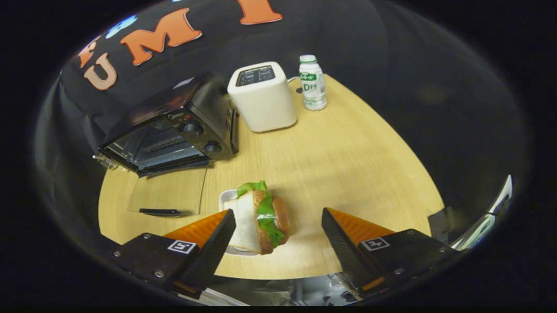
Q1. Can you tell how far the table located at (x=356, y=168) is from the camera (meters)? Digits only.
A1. 0.303

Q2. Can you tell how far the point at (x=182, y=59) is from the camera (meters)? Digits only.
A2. 0.473

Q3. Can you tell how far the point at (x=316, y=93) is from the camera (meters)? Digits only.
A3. 0.393

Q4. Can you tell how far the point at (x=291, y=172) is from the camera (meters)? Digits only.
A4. 0.325

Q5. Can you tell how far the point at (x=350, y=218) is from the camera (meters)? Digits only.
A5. 0.119

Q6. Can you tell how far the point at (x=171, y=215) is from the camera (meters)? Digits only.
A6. 0.289

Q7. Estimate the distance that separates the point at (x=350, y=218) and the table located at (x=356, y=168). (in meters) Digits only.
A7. 0.208

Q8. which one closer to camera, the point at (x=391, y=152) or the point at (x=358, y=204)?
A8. point at (x=358, y=204)

